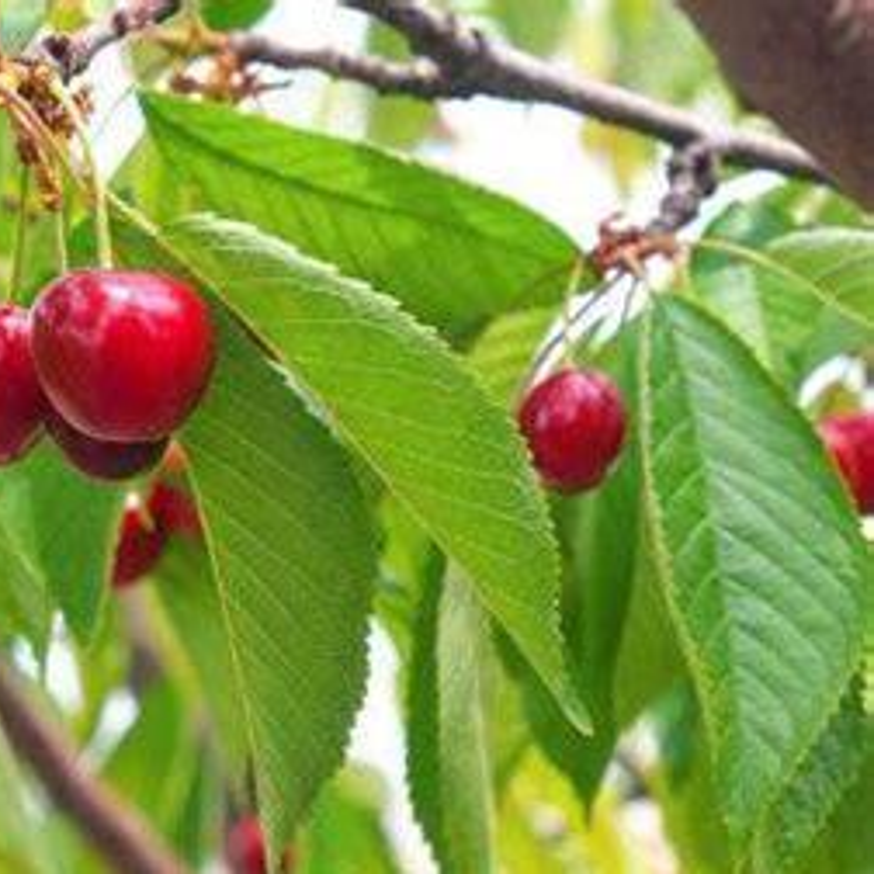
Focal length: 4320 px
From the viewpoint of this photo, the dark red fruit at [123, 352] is fifty-six centimetres away.
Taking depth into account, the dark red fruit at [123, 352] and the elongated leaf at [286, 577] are five centimetres apart.
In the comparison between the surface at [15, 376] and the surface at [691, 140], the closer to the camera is the surface at [15, 376].
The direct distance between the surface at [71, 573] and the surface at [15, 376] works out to eleven centimetres.
